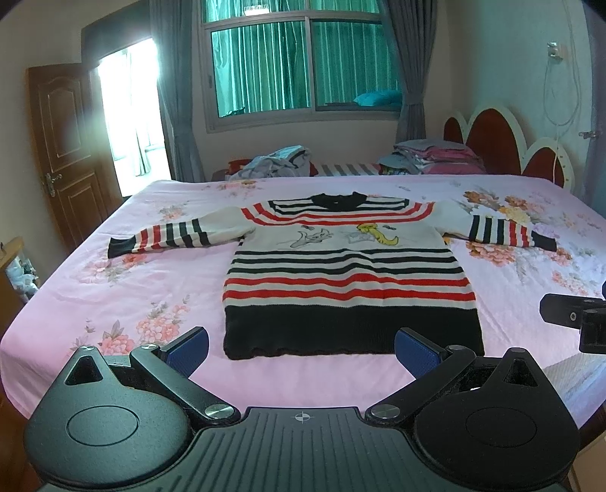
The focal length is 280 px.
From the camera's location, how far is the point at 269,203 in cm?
77.0

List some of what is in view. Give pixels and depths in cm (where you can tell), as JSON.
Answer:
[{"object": "small striped sweater", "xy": [349, 276], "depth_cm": 47.3}, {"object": "pink floral bed", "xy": [144, 288], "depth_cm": 47.2}, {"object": "wooden door", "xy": [64, 151]}, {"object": "red headboard", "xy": [496, 144], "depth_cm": 141.6}]

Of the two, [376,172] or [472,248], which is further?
[376,172]

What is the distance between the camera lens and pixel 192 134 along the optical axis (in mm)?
2041

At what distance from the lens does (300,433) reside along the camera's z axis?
0.05 meters

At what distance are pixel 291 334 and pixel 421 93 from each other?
7.803ft

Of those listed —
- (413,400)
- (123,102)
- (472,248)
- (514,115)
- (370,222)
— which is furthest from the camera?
(123,102)

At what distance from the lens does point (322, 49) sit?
2.81m

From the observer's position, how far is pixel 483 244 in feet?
1.83

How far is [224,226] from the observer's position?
666 millimetres

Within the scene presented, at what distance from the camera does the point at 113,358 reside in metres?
0.08

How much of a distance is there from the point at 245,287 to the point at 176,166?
2.04 meters

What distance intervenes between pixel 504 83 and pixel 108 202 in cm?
338.5

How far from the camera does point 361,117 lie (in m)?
2.09

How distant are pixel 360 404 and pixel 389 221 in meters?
0.48

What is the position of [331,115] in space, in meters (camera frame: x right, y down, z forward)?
(0.232, -1.193, 2.076)

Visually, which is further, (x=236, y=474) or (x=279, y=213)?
(x=279, y=213)

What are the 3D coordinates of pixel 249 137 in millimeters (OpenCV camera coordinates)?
(-432, -1000, 2102)
